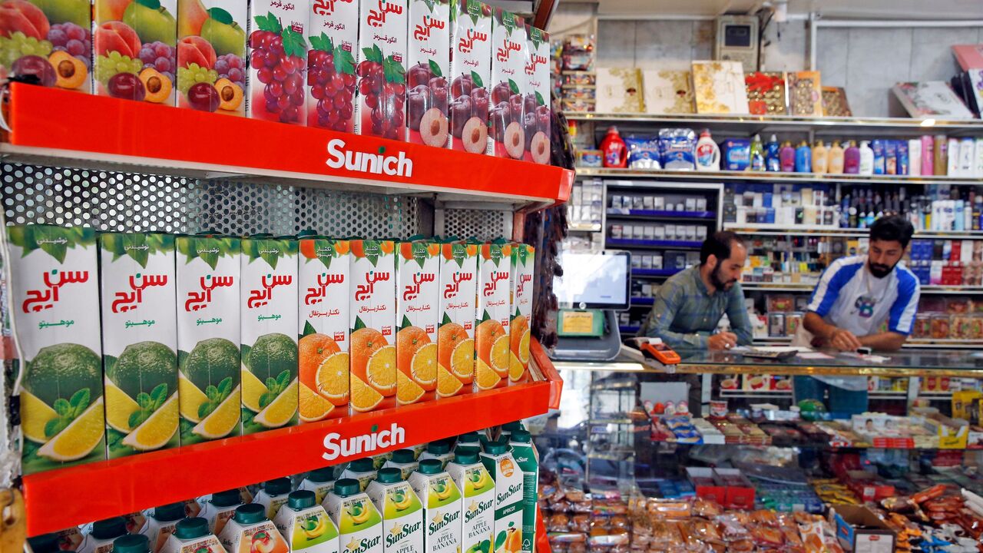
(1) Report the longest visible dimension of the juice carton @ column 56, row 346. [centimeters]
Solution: 19.7 cm
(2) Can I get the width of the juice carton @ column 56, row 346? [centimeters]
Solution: 7.0 cm
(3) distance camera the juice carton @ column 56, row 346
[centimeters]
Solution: 58.0 cm
